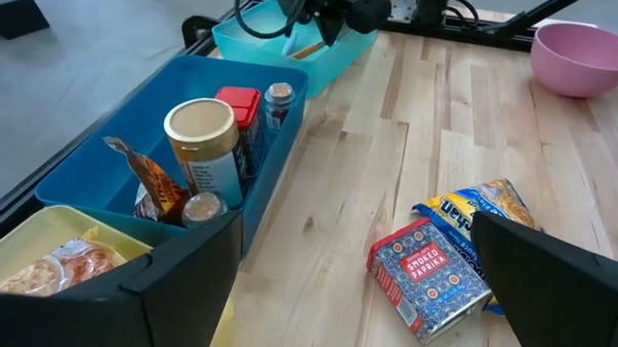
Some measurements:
How should the gripper move sideways to line up with the ramen packet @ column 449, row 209: to the left or to the right?
1. right
2. left
Answer:
1.
Horizontally speaking, would a leftward step take the gripper toward the tan-lidded jar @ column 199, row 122?
1. Yes
2. No
Answer:
1.
As seen in the frame, should the tan-lidded jar be carried up or down to reach the blue plastic bin @ column 92, row 183?
1. up
2. down
Answer:
2.
